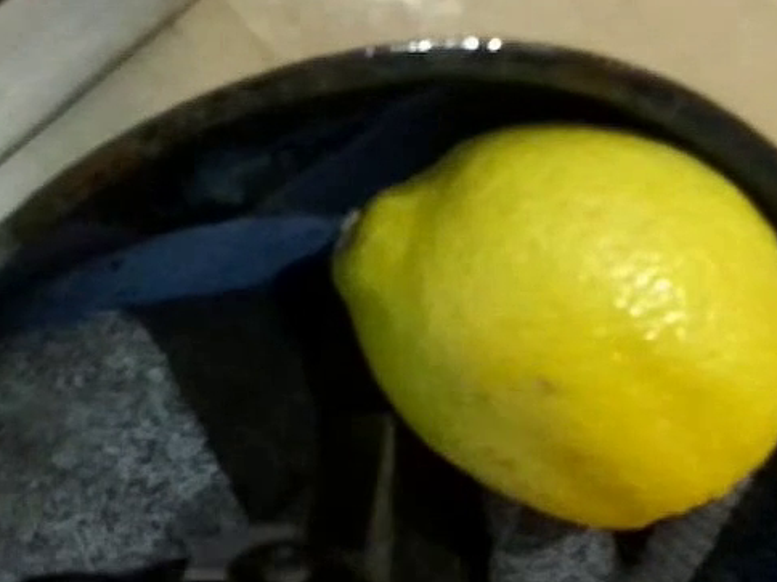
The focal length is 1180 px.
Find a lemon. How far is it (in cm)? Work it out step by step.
Position in the image: (565, 276)
Edge pixels: (474, 140), (697, 503)
Apparent size = sqrt((697 - 474)^2 + (503 - 140)^2) = 426 px
Actual size: about 6.6 cm
Distance from the camera = focal length * actual size / apparent size = 1180 * 6.6 / 426 = 18.3 cm
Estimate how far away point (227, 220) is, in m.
0.198
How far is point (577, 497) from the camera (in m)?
0.185
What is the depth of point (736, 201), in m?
0.177
